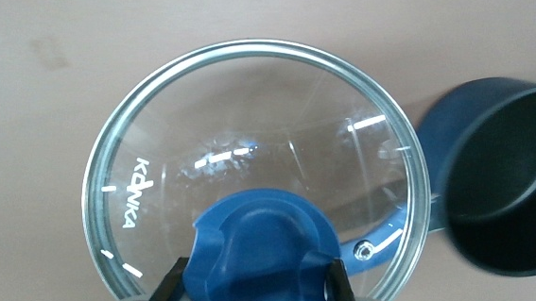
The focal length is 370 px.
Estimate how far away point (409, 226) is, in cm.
19.5
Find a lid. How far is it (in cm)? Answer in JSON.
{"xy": [242, 116], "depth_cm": 32.9}
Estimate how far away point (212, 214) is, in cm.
14.5
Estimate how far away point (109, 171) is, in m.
0.181
